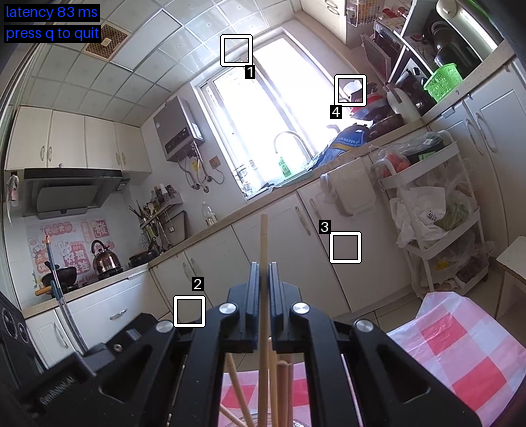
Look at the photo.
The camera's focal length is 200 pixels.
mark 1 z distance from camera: 1.43 metres
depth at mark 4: 1.05 metres
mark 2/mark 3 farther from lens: mark 2
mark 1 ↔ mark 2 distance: 2.29 metres
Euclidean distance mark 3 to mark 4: 1.03 metres
